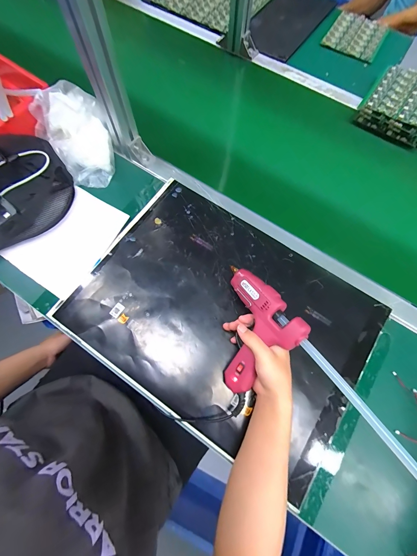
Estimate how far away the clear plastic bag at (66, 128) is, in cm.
51.9
